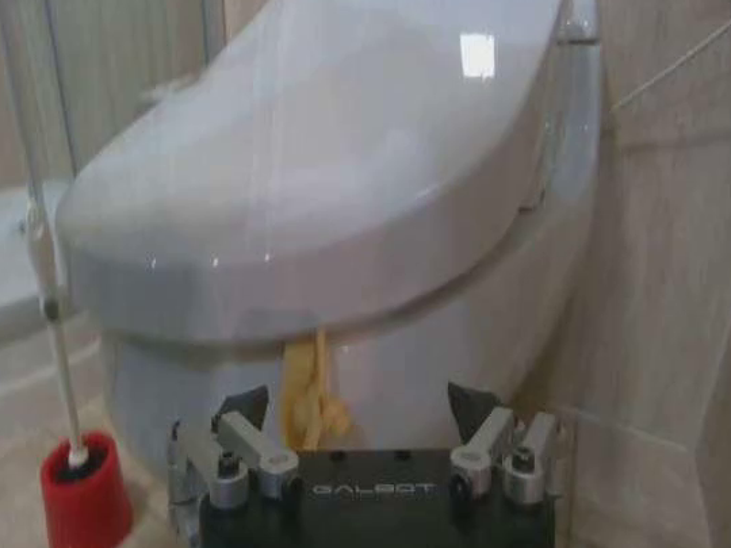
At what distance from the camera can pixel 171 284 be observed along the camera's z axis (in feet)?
0.795

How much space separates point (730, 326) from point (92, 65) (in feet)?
3.485

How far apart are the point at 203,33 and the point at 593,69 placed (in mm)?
777

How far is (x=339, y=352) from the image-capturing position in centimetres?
26.5

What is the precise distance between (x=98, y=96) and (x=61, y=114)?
9.0cm

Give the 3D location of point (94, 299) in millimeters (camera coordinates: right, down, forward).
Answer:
(-167, 12, 261)

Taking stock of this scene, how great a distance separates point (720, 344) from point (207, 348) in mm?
690

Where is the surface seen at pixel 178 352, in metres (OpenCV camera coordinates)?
(-0.114, 0.036, 0.261)

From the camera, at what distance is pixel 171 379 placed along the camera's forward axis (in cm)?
26.8

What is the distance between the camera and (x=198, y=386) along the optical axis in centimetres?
26.2

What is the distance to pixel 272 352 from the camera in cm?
25.3

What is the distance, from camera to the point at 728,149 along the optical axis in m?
0.583

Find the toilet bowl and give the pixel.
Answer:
(353,371)

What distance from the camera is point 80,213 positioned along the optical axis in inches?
11.07

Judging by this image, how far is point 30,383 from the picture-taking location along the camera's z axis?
700 mm

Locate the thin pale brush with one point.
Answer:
(53,330)
